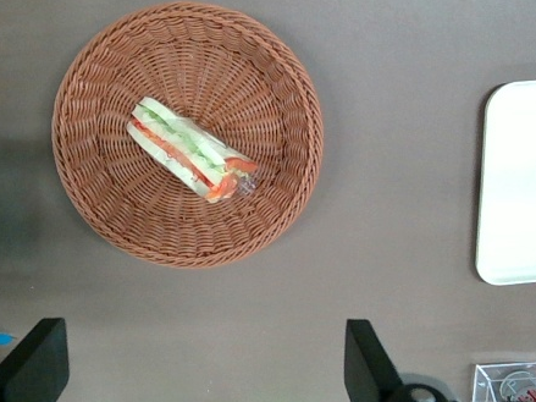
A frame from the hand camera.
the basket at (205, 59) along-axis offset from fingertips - 39.1 cm
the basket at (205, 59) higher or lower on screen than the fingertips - higher
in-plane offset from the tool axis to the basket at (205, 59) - 3.0 cm left and 11.9 cm up
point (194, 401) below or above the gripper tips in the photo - below
